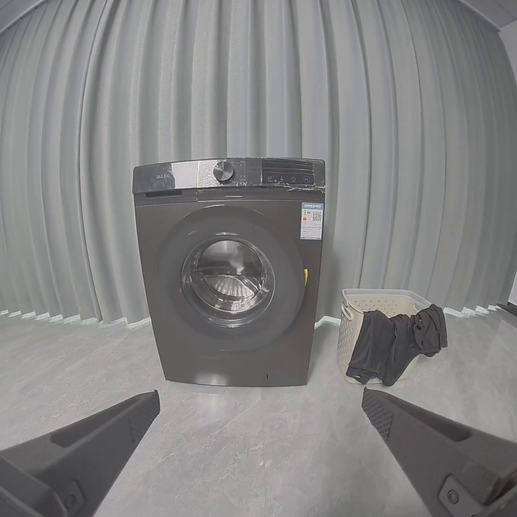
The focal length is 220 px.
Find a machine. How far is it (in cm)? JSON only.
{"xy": [229, 231], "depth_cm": 61.2}
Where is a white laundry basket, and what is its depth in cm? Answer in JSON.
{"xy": [358, 301], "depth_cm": 94.9}
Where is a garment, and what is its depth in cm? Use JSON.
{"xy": [389, 343], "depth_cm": 70.2}
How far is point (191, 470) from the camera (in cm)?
50.2
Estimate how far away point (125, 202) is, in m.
1.11
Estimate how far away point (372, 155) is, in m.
1.03
